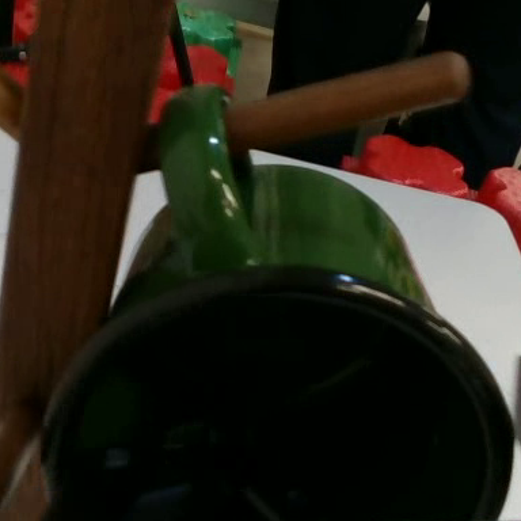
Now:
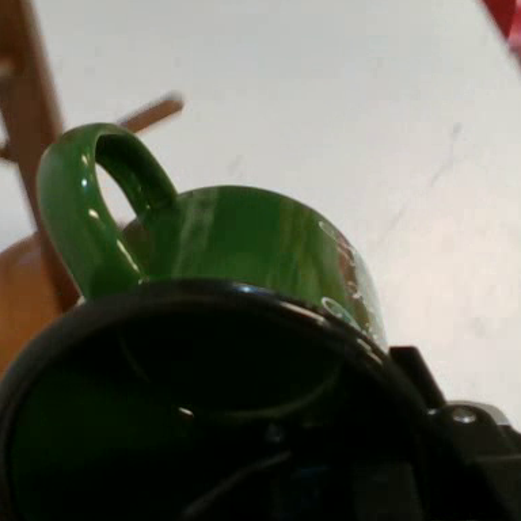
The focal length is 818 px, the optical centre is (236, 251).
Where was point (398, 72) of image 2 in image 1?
hidden
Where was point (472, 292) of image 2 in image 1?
out of view
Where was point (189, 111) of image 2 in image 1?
hidden
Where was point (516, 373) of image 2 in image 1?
out of view
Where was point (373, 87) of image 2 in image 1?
hidden
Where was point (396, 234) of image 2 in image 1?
out of view
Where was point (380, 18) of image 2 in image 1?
hidden
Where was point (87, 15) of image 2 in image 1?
hidden
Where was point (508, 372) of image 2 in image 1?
out of view
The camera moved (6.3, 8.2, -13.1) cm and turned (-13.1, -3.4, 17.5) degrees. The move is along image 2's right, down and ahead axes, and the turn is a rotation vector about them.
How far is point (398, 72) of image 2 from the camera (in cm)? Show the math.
Same point in image 1: hidden, so can't triangulate
Depth by eye ≈ 66.6 cm
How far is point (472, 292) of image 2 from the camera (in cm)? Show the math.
Same point in image 1: out of view, so can't triangulate
Depth by eye ≈ 49.9 cm
